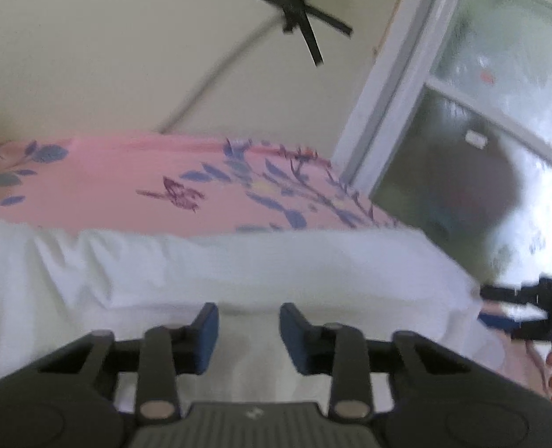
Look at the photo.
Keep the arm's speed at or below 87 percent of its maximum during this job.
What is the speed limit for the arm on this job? The arm's speed limit is 87 percent of its maximum.
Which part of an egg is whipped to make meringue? The egg white
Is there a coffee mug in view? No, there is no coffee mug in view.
Let me know the depth of the pink floral bed sheet at (105, 183). Use metres. 0.306
From where this photo was taken, how far away is the surface at (174, 390) (metres)? 0.064
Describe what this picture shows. Dark gripper fingers reach toward a piece of white fabric lying on a pink surface with a bluish leaf pattern, with a pale wall and a white-framed grey panel behind.
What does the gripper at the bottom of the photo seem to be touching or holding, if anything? Open, at or near white cloth
Find the distance between the pink floral bed sheet at (105, 183) and the surface at (401, 4). Use metres. 0.638
